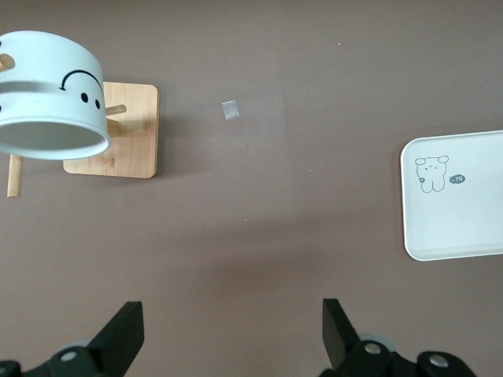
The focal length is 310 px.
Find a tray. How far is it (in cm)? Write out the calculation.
Location: (451, 173)
Edge pixels: (451, 135), (457, 257)
Span in the image = √((457 − 451)² + (257 − 135)²) = 122 px
Actual span ≈ 21.9 cm
Distance = focal length × actual span ÷ span in the image = 310 × 21.9 ÷ 122 = 55.6 cm
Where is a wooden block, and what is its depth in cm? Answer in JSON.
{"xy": [131, 155], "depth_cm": 52.4}
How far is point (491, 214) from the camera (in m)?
0.541
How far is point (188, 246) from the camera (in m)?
0.550
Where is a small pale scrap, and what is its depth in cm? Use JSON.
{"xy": [229, 106], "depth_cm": 52.7}
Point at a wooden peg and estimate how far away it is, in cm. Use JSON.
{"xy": [16, 161], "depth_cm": 30.2}
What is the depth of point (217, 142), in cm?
53.3
